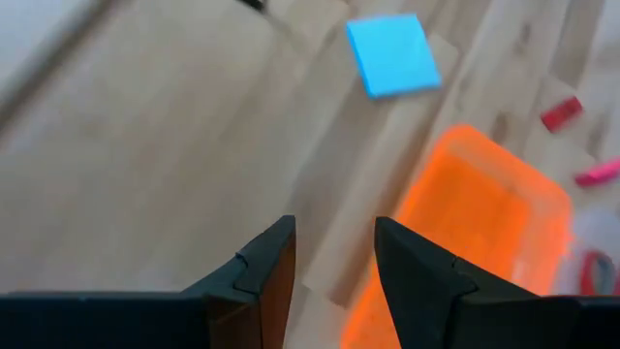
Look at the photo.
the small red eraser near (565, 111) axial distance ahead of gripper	24.2 centimetres
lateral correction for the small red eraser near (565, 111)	Right
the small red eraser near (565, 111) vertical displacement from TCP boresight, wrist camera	Up 0.8 centimetres
